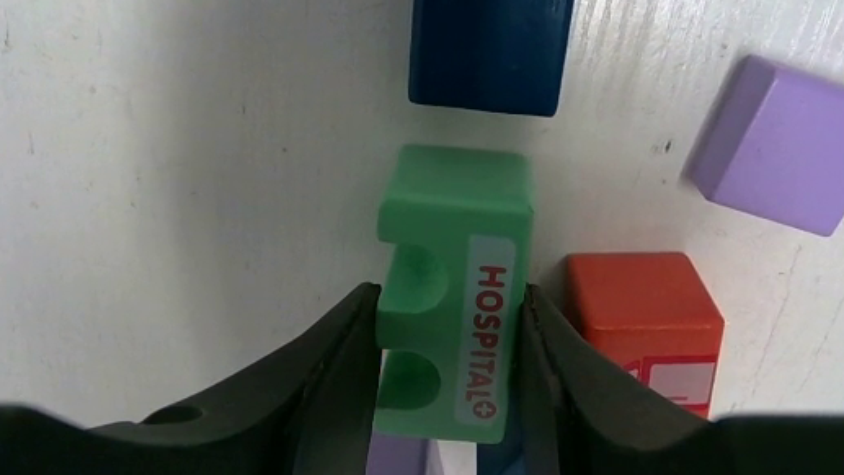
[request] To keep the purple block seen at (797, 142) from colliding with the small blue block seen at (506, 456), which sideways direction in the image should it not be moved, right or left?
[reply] left
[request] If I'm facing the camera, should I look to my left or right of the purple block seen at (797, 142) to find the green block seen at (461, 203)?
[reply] right
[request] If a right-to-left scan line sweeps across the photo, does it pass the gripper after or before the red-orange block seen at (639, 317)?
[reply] after
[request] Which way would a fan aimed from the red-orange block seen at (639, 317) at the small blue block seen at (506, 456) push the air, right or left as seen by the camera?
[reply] left
